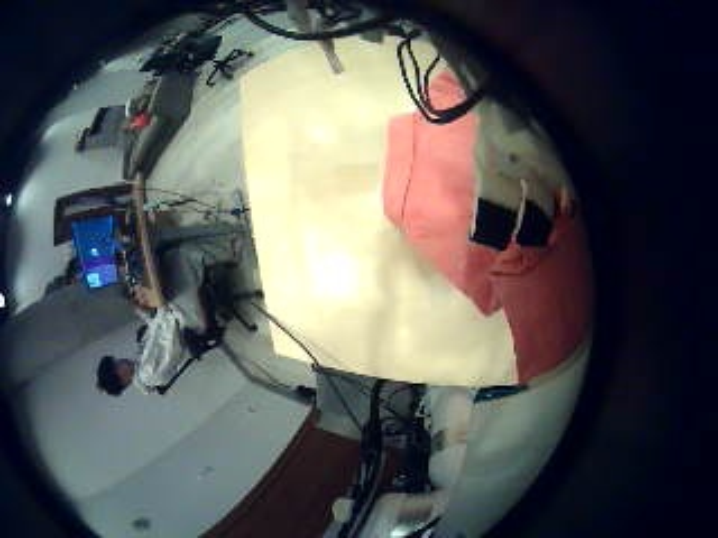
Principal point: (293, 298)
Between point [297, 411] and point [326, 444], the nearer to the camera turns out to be point [326, 444].
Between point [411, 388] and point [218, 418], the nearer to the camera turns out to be point [411, 388].
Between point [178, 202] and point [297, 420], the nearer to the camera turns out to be point [178, 202].
